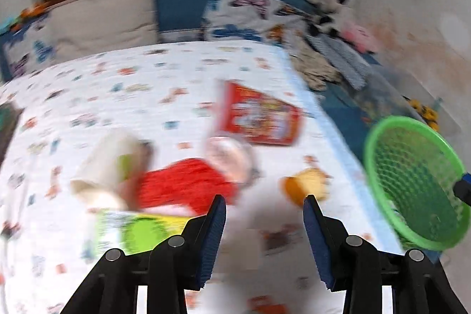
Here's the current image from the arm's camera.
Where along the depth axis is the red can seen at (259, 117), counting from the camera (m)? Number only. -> 0.259
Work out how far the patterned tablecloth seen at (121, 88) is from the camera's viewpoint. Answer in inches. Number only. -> 12.9
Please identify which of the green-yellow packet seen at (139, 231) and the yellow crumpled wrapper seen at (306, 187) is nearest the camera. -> green-yellow packet
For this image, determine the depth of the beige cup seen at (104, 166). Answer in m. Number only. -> 0.168
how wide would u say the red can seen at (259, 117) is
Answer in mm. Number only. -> 64
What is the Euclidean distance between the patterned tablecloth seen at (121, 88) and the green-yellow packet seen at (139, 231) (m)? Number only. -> 0.289
